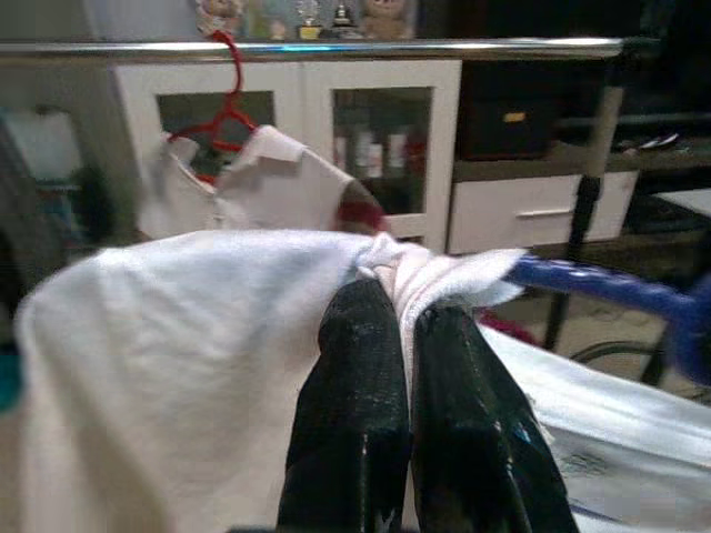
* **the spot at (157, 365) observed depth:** 12.6 cm
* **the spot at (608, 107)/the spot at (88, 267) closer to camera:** The spot at (88, 267)
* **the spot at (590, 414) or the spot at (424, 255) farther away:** The spot at (590, 414)
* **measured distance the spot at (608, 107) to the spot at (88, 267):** 64.0 cm
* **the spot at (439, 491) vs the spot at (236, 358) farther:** The spot at (236, 358)
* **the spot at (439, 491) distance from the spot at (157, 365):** 9.3 cm
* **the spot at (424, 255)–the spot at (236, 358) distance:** 5.9 cm
